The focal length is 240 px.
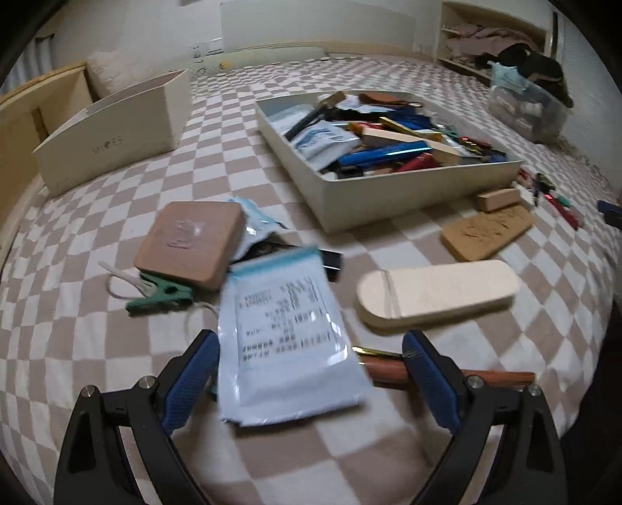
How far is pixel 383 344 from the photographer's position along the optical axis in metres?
0.123

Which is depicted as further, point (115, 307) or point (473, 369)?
point (115, 307)

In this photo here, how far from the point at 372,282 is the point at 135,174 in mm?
340

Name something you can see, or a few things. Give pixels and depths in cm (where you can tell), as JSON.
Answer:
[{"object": "white shoe box", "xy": [113, 136]}, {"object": "pale blue plastic packet", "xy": [284, 334], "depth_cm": 11.3}, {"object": "green clip", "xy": [159, 301], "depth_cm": 12.6}, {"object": "shallow grey-white container", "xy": [389, 194], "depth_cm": 16.6}, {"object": "brown square block", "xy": [191, 242], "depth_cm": 14.3}, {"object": "brown pen", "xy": [502, 378]}]

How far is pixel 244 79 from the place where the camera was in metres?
0.611

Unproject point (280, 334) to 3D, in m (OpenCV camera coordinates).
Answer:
(-0.014, 0.034, 0.113)

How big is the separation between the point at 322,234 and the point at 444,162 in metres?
0.142

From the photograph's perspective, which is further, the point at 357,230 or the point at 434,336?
the point at 357,230

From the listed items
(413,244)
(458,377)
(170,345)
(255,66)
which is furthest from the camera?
(255,66)

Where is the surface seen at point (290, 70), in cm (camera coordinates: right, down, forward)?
(-6.5, -70.8, 65.0)

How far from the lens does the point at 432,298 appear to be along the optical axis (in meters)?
0.127

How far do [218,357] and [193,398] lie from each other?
31 mm

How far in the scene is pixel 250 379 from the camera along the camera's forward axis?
9.9cm

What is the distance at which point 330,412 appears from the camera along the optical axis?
9.9cm

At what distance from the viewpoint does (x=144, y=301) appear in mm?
125

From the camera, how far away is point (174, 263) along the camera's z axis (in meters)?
0.136

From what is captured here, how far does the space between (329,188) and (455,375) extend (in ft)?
0.416

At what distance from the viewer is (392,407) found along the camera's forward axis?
98 millimetres
